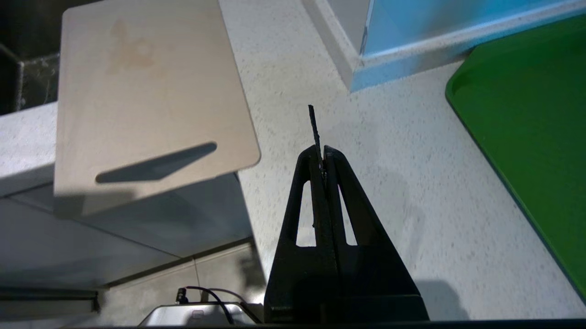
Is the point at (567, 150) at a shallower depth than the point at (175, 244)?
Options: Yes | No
Yes
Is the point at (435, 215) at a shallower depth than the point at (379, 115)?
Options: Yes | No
Yes
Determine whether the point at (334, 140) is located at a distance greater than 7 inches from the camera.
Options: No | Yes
Yes
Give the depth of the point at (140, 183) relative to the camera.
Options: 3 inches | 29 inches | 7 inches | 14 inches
14 inches
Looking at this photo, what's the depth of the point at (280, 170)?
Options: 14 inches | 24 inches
14 inches
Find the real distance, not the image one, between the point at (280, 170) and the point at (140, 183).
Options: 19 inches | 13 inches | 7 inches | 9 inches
7 inches
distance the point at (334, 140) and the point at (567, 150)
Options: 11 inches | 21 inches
11 inches
